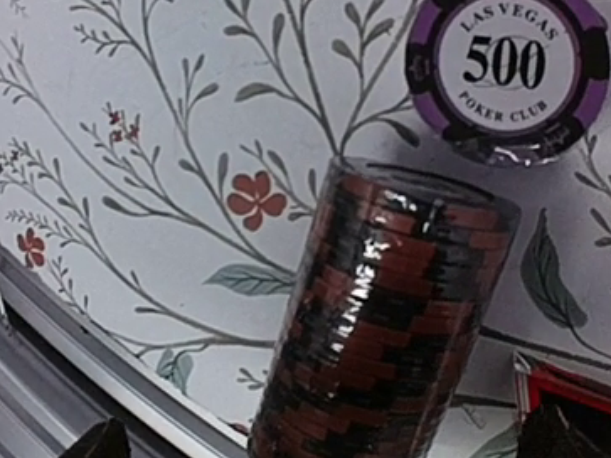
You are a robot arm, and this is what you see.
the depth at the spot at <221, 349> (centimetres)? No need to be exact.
16 cm

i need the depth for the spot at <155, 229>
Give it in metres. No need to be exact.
0.16 m

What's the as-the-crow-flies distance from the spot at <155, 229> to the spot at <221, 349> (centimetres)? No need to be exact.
4 cm

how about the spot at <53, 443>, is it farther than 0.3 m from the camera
No

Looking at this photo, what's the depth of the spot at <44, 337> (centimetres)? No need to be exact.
20 cm

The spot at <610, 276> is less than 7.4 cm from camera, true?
No

